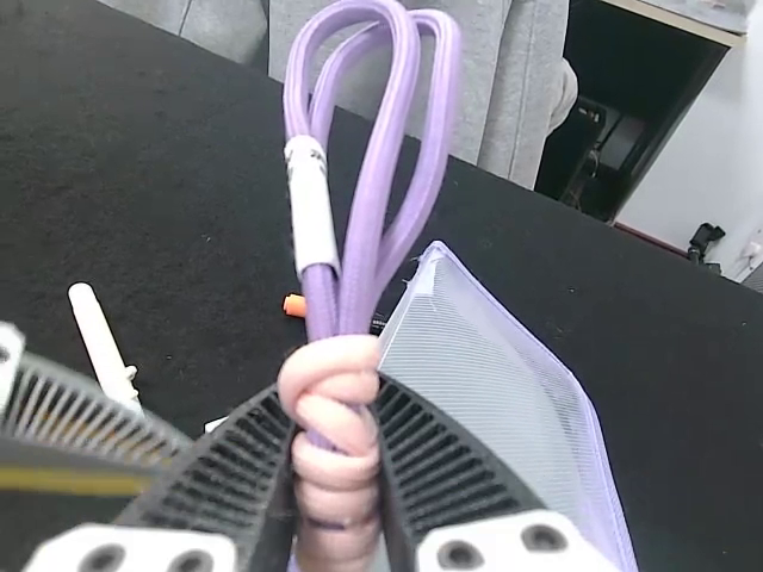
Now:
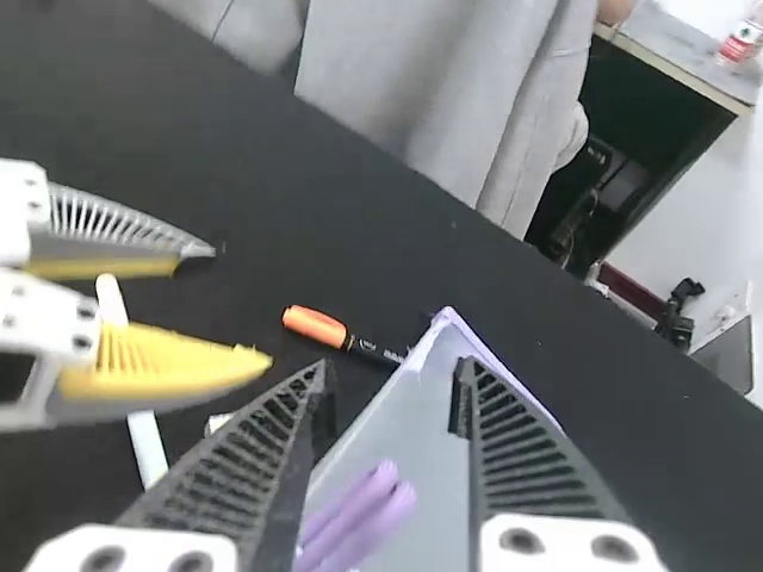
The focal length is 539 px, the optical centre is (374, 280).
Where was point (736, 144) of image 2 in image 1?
[732, 76]
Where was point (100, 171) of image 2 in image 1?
[63, 177]
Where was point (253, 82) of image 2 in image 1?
[219, 70]
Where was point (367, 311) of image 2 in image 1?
hidden
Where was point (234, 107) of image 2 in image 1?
[202, 96]
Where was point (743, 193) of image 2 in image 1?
[747, 127]
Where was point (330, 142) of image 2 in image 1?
hidden
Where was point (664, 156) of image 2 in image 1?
[660, 103]
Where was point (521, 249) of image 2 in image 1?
[534, 198]
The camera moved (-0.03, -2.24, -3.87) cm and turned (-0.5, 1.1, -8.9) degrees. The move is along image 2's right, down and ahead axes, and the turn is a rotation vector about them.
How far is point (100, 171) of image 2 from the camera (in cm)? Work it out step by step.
Match in image 1: (63, 177)
Lens distortion: small
Without the rotation = (63, 177) rotated by (0.5, -1.1, 8.9) degrees = (69, 123)
Disparity in y = 123 - 171 = -48 px
Pixels from centre = 123 - 280 = -157 px
Depth = (focal length * move down - pixels from centre * move ahead) / disparity = (539 * (-2.24) - (-157) * (-3.87)) / (-48) = (-1207.36 - 607.59) / (-48) = -1814.95 / (-48) = 37.8 cm
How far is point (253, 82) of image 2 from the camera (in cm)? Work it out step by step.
Match in image 1: (219, 70)
Lens distortion: small
Without the rotation = (219, 70) rotated by (0.5, -1.1, 8.9) degrees = (242, 41)
Disparity in y = 41 - 82 = -41 px
Pixels from centre = 41 - 280 = -239 px
Depth = (focal length * move down - pixels from centre * move ahead) / disparity = (539 * (-2.24) - (-239) * (-3.87)) / (-41) = (-1207.36 - 924.93) / (-41) = -2132.29 / (-41) = 52.0 cm
